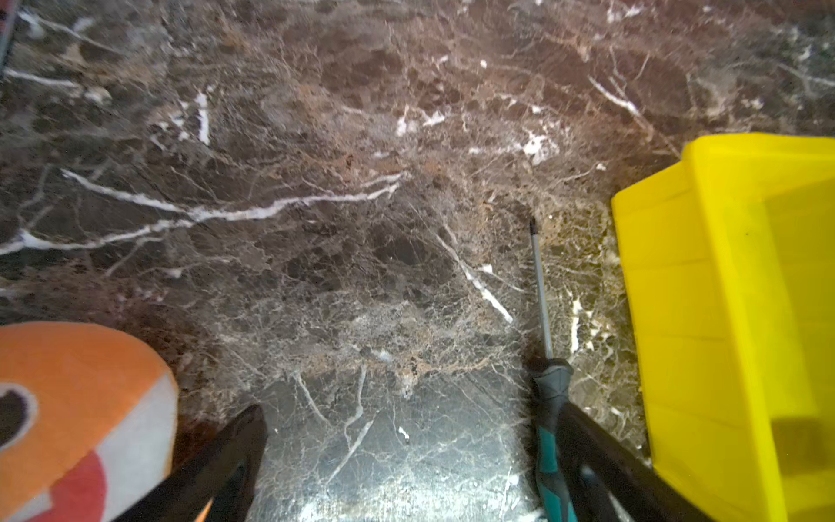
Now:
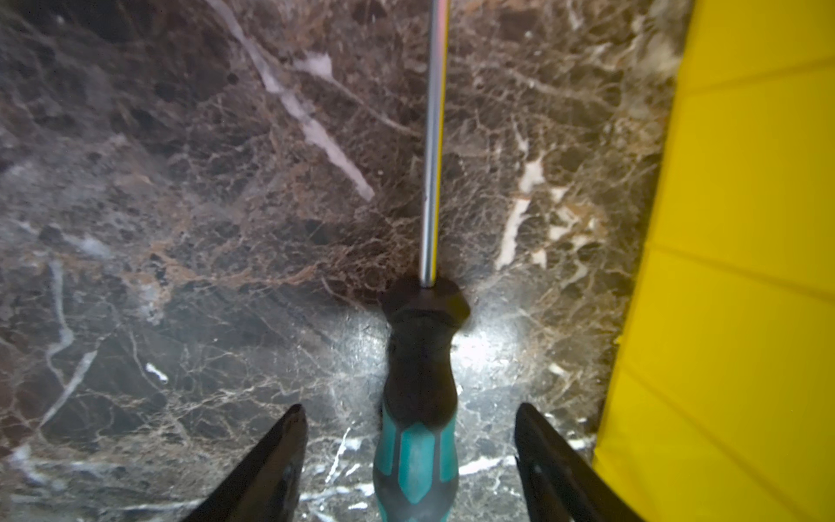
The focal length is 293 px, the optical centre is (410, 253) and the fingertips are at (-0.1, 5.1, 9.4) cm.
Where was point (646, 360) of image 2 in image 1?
[660, 391]
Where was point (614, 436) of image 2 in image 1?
[664, 456]
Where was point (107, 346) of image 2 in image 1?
[379, 416]
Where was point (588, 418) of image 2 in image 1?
[642, 445]
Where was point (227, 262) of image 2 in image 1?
[447, 358]
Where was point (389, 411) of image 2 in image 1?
[547, 428]
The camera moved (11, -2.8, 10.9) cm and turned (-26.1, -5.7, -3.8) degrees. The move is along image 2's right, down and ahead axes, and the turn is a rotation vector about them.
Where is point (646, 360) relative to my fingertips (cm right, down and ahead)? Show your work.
In image 1: (660, 391)
Lens distortion: small, but non-square pixels can throw off triangulation
Depth ≈ 10.4 cm
Right of the camera ≈ 8.4 cm
Down from the camera ≈ 3.5 cm
From the fingertips = (right, down, depth) - fingertips = (8.4, 3.5, 10.4) - (-0.1, 5.1, 9.4) = (8.5, -1.6, 1.0) cm
Is that point where the fingertips would close? no
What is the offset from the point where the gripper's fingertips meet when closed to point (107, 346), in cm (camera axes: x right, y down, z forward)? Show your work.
In image 1: (379, 416)
Lens distortion: small
With the camera's turn undone = (379, 416) rotated by (26.1, 5.7, 3.8) degrees = (406, 267)
Shift in x = 406 - 107 = 299 px
Pixels from centre = 406 - 410 = -4 px
Depth = (focal length · move right - pixels from centre · move ahead) / shift = (293 · 11 - (-4) · 10.9) / 299 = (3223 - (-43.6)) / 299 = 3266.6 / 299 = 10.9 cm
Right of the camera ≈ -11.3 cm
Down from the camera ≈ 3.2 cm
From the fingertips = (right, down, depth) - fingertips = (-11.3, 3.2, 10.9) - (-0.1, 5.1, 9.4) = (-11.2, -1.9, 1.5) cm
Is that point where the fingertips would close? no
